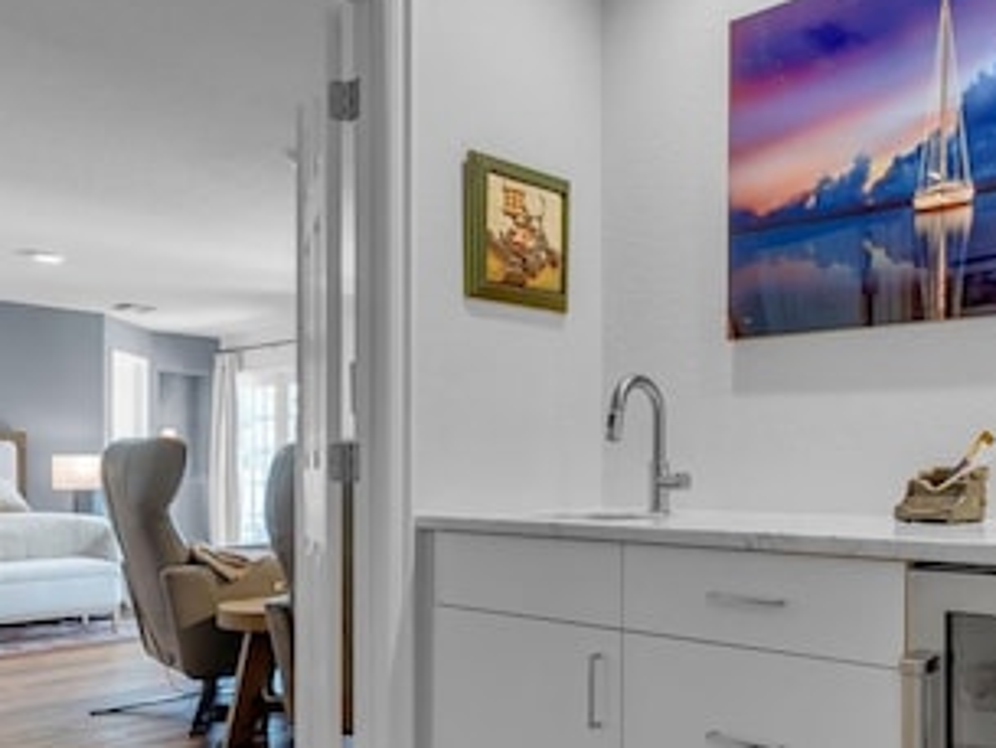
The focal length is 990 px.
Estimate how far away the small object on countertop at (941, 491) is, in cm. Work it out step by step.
Endpoints: (894, 507), (987, 507)
Real size ≈ 15.9 cm
Apparent size = 987 - 894 = 93 px
Distance from the camera = focal length · real size / apparent size = 990 · 15.9 / 93 = 169.3 cm
